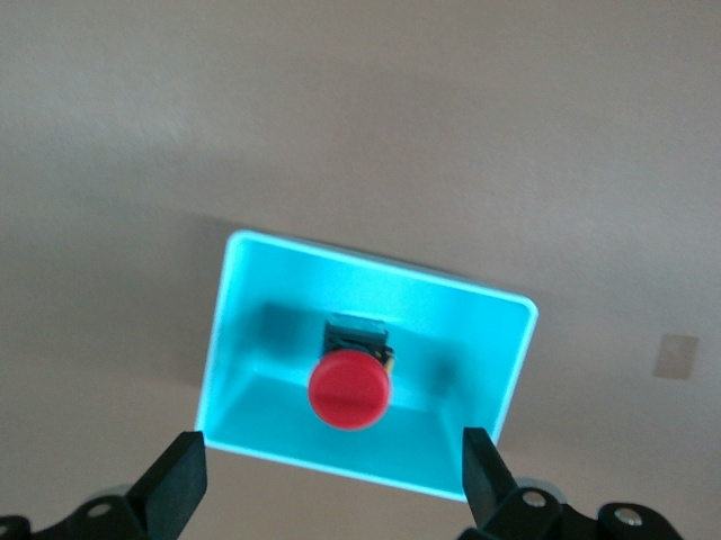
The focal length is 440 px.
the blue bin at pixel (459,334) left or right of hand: Right.
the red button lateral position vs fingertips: 0.4 cm right.
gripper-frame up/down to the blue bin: 1.6 cm up.
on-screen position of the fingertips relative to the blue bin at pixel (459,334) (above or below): Below.
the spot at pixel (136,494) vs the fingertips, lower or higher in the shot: Lower.
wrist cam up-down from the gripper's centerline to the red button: 0.9 cm up.
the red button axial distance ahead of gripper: 3.2 cm.
